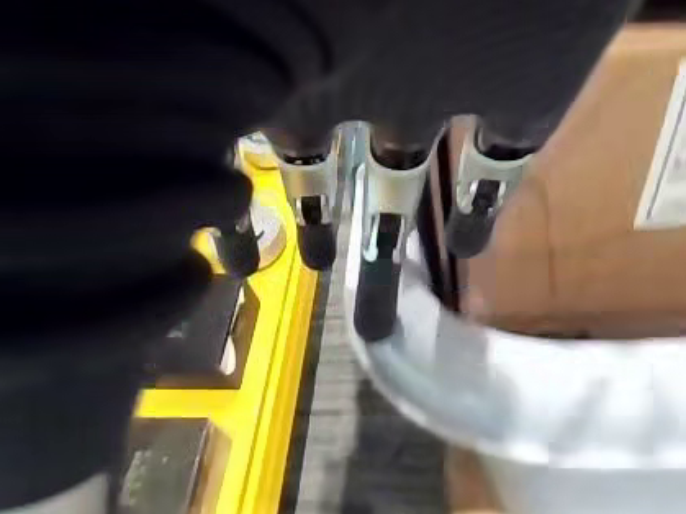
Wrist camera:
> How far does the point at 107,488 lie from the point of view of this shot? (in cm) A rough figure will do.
Around 7 centimetres
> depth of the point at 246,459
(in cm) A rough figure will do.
Around 37 centimetres
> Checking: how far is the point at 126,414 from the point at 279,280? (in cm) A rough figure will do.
Around 40 centimetres
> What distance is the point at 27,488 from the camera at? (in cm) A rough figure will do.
Around 6 centimetres
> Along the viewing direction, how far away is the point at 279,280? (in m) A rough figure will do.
Around 0.46 metres
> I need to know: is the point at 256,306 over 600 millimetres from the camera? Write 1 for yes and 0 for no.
0
